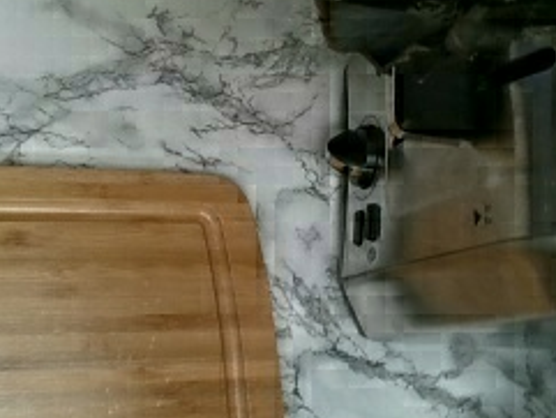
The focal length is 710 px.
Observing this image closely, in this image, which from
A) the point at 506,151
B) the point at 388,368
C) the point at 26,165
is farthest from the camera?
the point at 388,368

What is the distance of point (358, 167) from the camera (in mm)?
310

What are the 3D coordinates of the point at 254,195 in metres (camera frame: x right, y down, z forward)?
(-0.012, -0.007, 0.360)

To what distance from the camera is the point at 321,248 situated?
36.4cm

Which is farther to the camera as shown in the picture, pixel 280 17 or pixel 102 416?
pixel 280 17

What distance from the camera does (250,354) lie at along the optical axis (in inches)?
12.85

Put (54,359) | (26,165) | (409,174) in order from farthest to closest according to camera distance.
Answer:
(26,165) > (54,359) > (409,174)

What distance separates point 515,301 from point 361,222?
0.105 m

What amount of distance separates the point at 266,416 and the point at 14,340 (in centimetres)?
11.4

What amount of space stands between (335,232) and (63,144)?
142 millimetres

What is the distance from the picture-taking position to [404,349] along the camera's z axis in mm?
367

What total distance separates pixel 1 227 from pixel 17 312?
0.037 metres

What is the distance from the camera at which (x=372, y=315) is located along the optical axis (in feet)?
1.031

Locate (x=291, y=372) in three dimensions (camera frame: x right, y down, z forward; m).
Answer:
(0.007, 0.080, 0.349)

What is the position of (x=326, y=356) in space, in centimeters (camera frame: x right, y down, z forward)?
(2.4, 7.3, 35.5)

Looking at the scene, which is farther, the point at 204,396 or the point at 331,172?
the point at 331,172

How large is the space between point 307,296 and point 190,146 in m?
0.096

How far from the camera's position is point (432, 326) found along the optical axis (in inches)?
10.83

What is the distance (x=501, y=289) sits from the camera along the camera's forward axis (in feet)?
0.743

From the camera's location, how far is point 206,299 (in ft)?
1.068

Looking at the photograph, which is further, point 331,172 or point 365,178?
point 331,172

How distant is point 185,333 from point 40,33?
0.162 m

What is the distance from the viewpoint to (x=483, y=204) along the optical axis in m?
0.226
